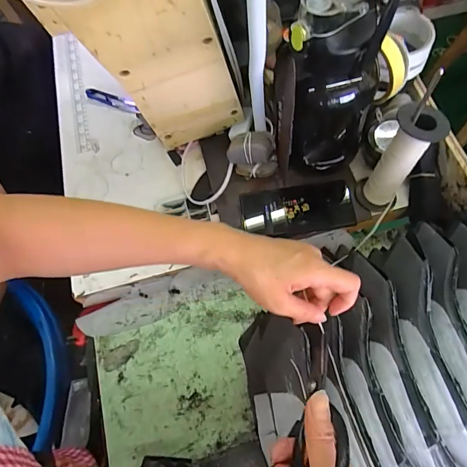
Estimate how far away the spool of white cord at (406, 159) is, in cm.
47.3
